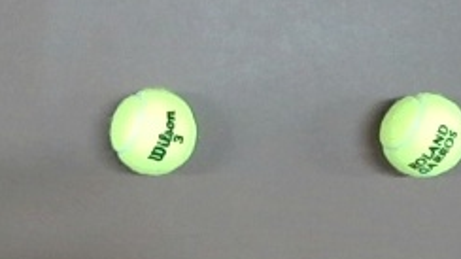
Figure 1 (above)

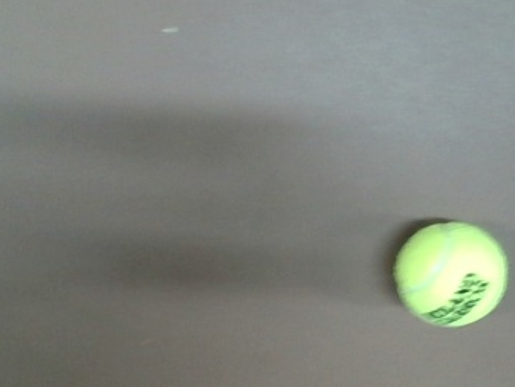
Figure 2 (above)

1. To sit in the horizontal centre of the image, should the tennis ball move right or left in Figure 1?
right
